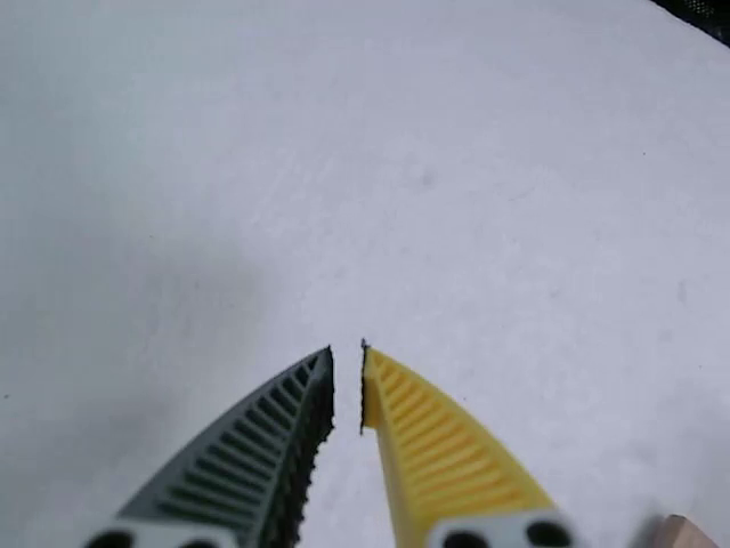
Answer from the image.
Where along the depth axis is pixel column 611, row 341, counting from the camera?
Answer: It's 21 cm away.
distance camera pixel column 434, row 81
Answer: Somewhere near 23 cm.
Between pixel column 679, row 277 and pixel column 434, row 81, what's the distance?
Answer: Estimated: 14 cm.
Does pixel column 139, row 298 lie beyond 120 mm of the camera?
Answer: yes
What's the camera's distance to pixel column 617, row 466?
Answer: That's 19 cm.
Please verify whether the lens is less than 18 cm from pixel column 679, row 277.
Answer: no
